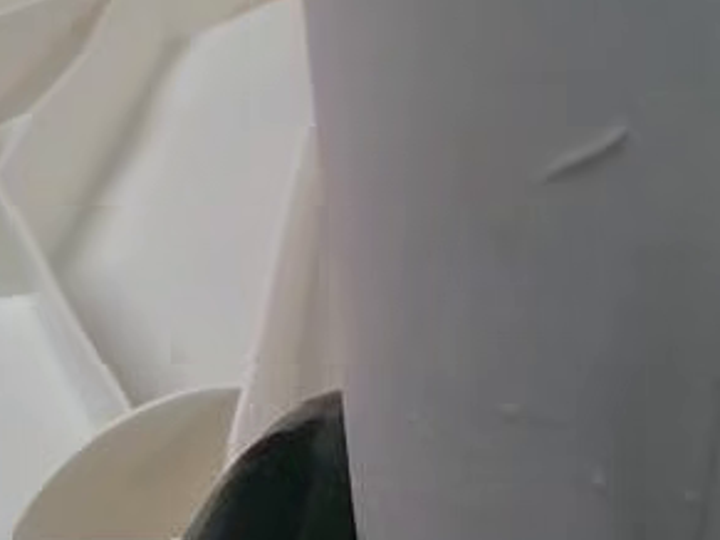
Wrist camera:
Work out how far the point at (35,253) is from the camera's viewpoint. About 273 millimetres
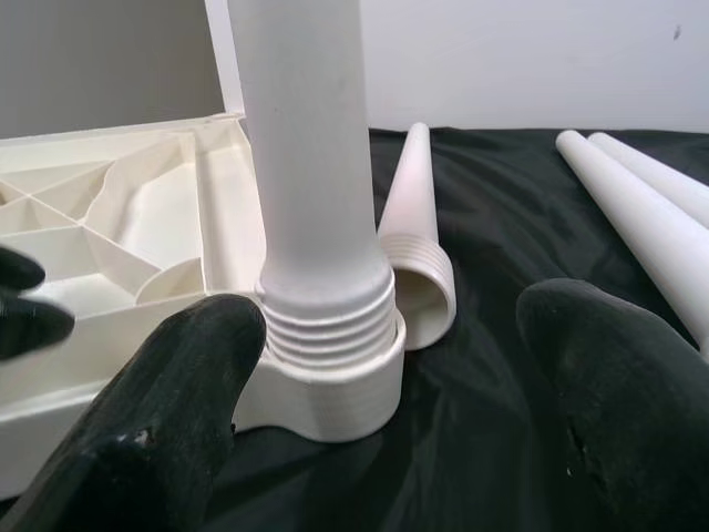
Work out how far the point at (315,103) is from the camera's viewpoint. About 139 millimetres
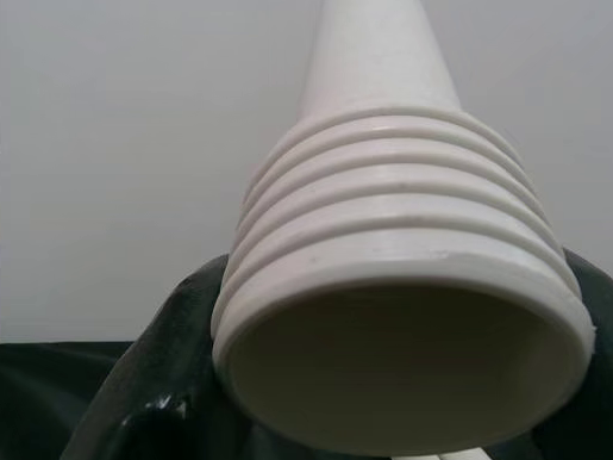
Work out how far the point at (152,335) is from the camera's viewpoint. About 66 millimetres
